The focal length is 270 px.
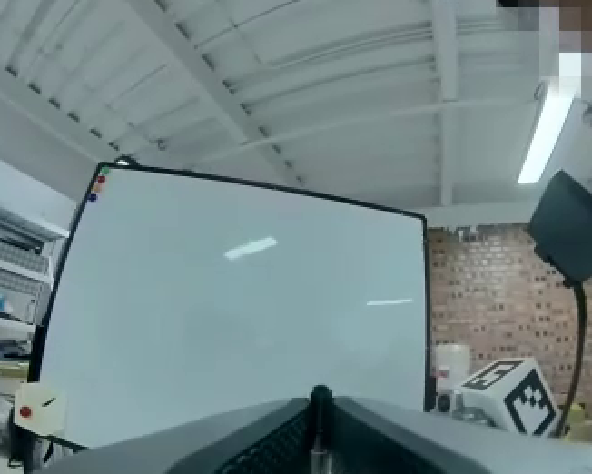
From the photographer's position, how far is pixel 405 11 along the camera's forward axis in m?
1.19

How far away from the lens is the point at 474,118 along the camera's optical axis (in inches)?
67.46

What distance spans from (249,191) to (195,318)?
0.41 m

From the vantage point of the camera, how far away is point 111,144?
7.978 ft

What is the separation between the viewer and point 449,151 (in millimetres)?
1846

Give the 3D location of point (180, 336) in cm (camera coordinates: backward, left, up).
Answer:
(-67.1, 30.8, -26.2)

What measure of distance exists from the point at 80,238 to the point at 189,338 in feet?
1.51

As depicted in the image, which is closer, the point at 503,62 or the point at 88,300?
the point at 88,300

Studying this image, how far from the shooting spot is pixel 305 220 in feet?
2.78

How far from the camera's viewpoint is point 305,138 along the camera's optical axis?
2246mm

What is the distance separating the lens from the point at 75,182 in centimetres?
259.6

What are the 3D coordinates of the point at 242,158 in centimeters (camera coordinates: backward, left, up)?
(-241.4, 48.2, 70.5)

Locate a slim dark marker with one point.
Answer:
(315,469)

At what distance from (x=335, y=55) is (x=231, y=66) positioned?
675mm

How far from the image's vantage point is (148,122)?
2.16 metres

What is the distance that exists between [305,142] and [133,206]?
1768 mm

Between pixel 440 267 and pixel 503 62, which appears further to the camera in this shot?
pixel 440 267

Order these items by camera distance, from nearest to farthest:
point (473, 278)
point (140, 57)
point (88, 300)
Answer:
point (88, 300) → point (140, 57) → point (473, 278)
